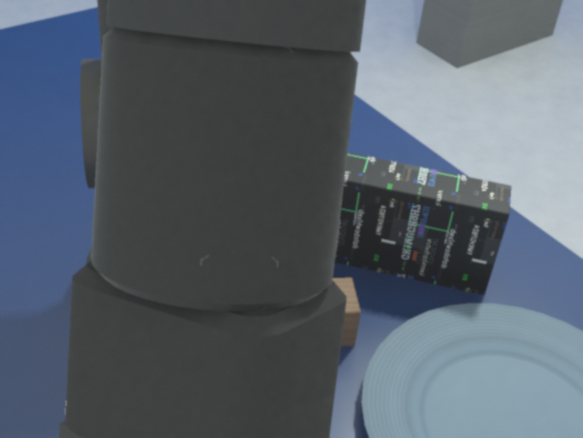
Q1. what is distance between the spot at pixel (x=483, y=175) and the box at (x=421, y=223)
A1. It's about 179.3 centimeters.

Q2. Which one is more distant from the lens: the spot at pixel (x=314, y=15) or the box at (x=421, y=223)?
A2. The box at (x=421, y=223) is further away.

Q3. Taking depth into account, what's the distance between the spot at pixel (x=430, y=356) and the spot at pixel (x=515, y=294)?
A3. About 12.4 centimeters, straight-line.

